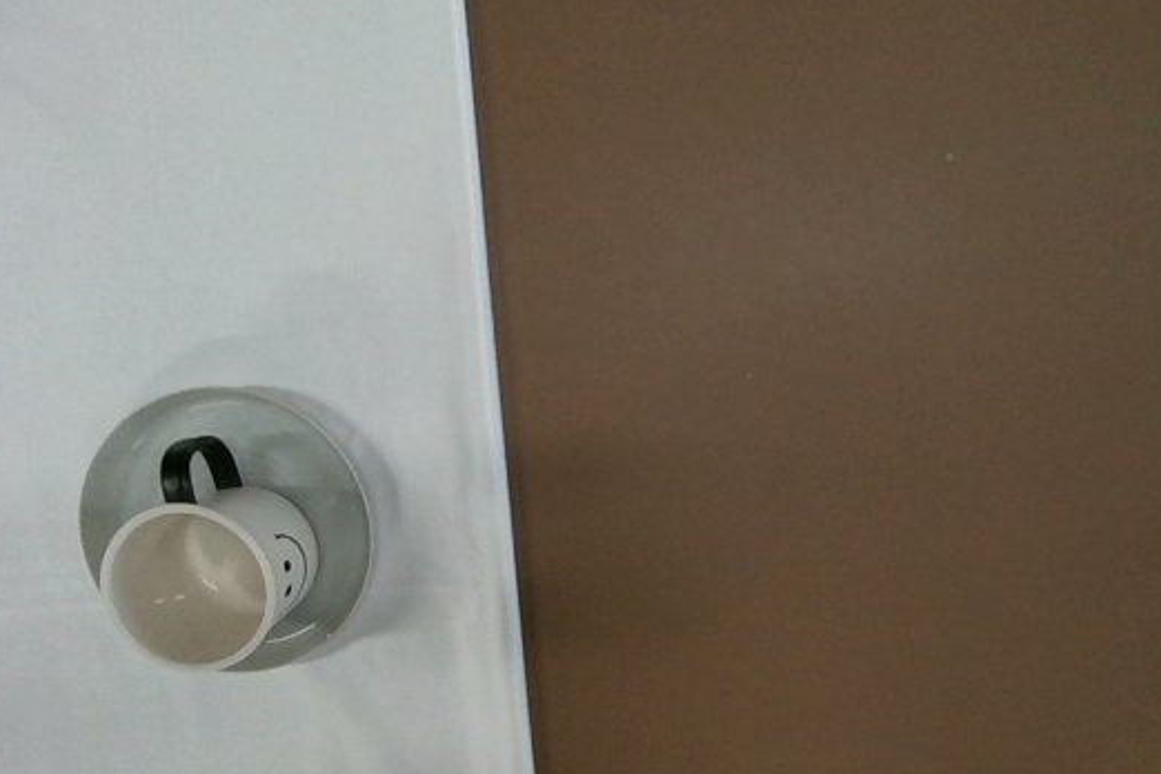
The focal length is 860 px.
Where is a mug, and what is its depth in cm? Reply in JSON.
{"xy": [199, 579], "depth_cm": 55.9}
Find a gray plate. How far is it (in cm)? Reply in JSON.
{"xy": [283, 452], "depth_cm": 54.3}
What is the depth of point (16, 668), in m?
0.578
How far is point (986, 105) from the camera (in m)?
0.507
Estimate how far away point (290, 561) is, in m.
0.518
